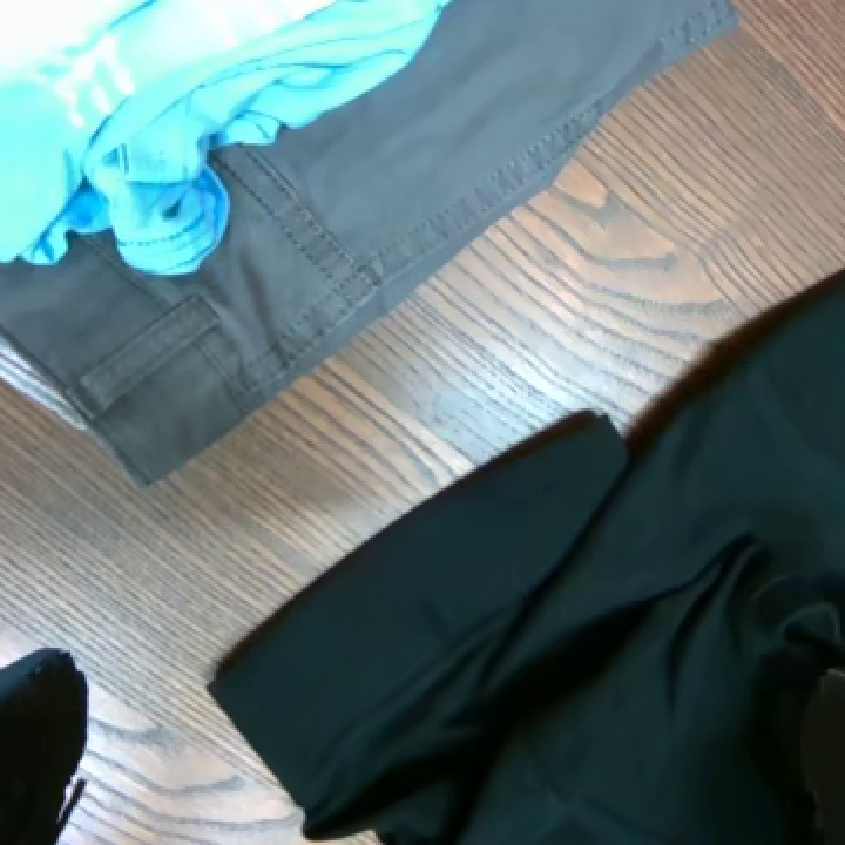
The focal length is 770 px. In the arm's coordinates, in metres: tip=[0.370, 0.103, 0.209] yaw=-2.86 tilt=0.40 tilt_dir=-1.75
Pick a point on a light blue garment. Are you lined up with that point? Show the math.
Light blue garment: pixel (52, 97)
Where the gripper would land: (350, 455)
Error right in the picture ≈ -0.082 m
Error up in the picture ≈ 0.108 m
Picture right, in the arm's axes = (cos(yaw), sin(yaw)) = (cos(-2.86), sin(-2.86)) = (-0.961, -0.278)
Picture up, in the arm's axes = (-sin(yaw), cos(yaw)) = (0.278, -0.961)
Move = error right × picture right + error up × picture up = -0.082 × (-0.961, -0.278) + 0.108 × (0.278, -0.961) = (0.109, -0.081) m
Goal = tip + move = (0.370, 0.103) + (0.109, -0.081) = (0.479, 0.022) m
Length of the move = √(0.109² + (-0.081)²) = 0.136 m
Lined up (within 0.02 m)? 0.136 ≥ 0.02, so no
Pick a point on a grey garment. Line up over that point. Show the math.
Grey garment: pixel (404, 188)
Where the gripper would land: (350, 455)
Error right in the picture ≈ 0.013 m
Error up in the picture ≈ 0.092 m
Picture right, in the arm's axes = (cos(yaw), sin(yaw)) = (cos(-2.86), sin(-2.86)) = (-0.961, -0.278)
Picture up, in the arm's axes = (-sin(yaw), cos(yaw)) = (0.278, -0.961)
Move = error right × picture right + error up × picture up = 0.013 × (-0.961, -0.278) + 0.092 × (0.278, -0.961) = (0.013, -0.092) m
Goal = tip + move = (0.370, 0.103) + (0.013, -0.092) = (0.383, 0.011) m
Length of the move = √(0.013² + (-0.092)²) = 0.093 m
Lined up to begin with (within 0.02 m)? 0.093 ≥ 0.02, so no
